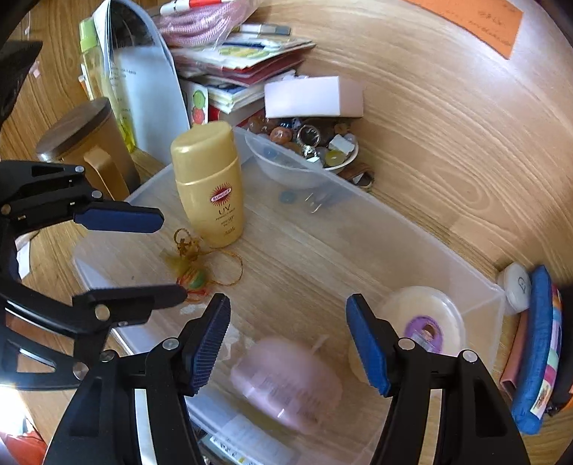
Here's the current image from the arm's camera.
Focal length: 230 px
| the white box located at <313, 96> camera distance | 16.1 cm. |
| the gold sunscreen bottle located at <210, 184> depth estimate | 13.7 cm. |
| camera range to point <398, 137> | 20.8 cm. |
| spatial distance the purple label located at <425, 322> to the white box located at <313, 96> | 17.8 cm. |
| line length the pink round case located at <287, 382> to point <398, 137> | 23.8 cm. |
